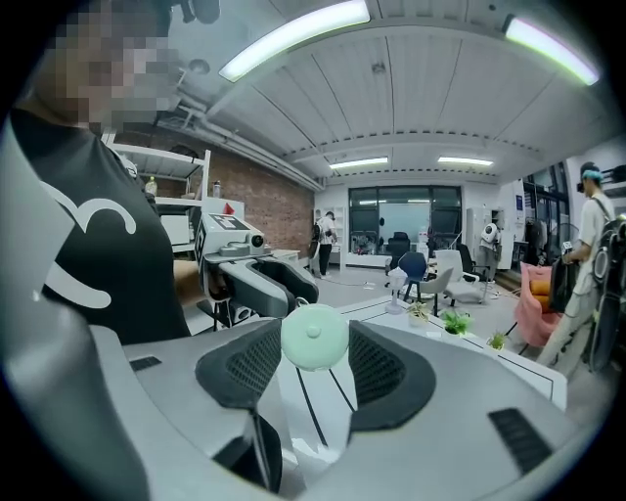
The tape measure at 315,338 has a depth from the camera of 0.09 meters.
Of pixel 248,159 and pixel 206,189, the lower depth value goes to pixel 206,189.
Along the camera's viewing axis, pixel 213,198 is 1.42 meters out.
